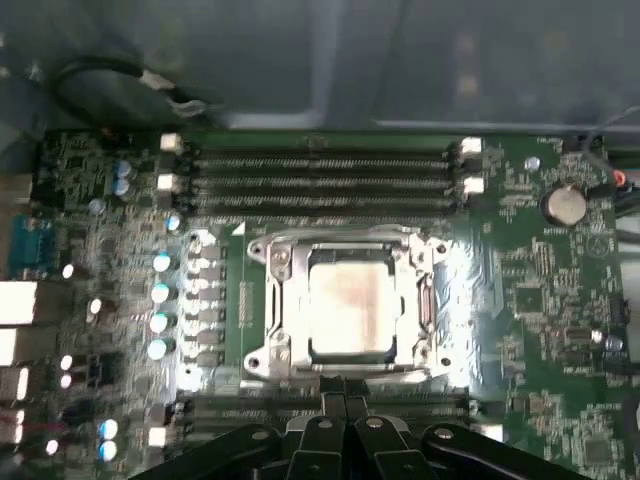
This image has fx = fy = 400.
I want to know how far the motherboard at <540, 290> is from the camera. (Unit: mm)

205 millimetres

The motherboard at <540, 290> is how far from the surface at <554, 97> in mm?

95 millimetres

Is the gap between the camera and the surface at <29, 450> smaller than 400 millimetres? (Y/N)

Y

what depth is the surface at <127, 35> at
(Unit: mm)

144 millimetres

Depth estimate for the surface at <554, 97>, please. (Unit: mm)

182 millimetres

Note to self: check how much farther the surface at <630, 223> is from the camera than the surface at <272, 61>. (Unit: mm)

68 millimetres

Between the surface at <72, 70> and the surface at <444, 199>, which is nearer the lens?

the surface at <72, 70>

